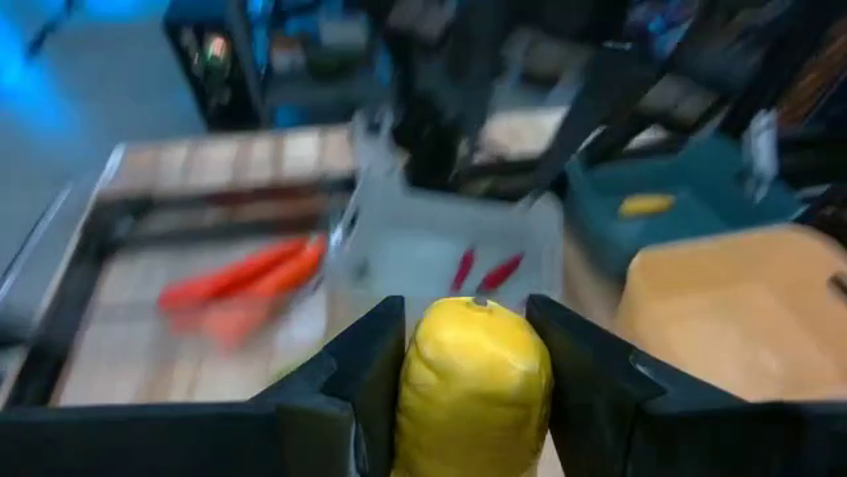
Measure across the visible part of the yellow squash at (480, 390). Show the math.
True size ≈ 2.9 cm
Opposite edges: (399, 384), (551, 396)
Size in the image = sqrt((551 - 399)^2 + (396 - 384)^2) = 152 px
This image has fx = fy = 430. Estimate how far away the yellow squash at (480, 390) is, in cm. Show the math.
Depth = focal length * true size / size in the image = 430 * 2.9 / 152 = 8.2 cm
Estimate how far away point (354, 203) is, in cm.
41.0
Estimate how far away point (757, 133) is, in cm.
47.9
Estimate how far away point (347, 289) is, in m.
0.360
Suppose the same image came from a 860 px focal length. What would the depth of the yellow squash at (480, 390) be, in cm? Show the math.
Depth = focal length * true size / size in the image = 860 * 2.9 / 152 = 16.4 cm
